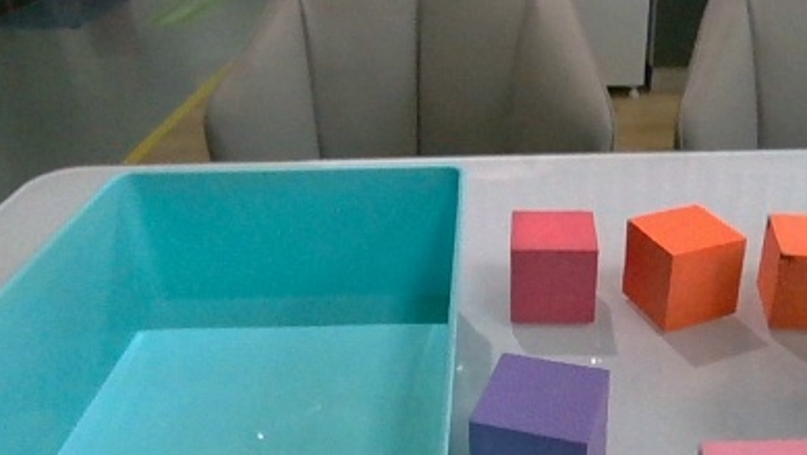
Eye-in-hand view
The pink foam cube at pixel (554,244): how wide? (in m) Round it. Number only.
0.06
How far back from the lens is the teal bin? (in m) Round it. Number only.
0.59
